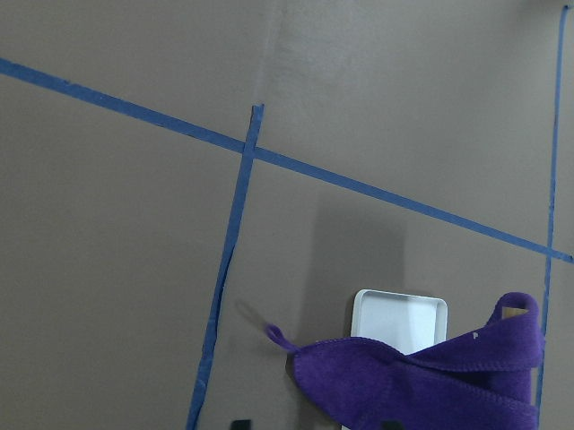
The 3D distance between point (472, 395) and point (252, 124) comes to 25.4 cm.
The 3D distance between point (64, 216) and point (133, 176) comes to 5.2 cm.
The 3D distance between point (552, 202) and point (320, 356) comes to 37.7 cm.
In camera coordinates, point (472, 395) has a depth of 27.7 cm.
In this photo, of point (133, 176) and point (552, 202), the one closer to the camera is point (133, 176).
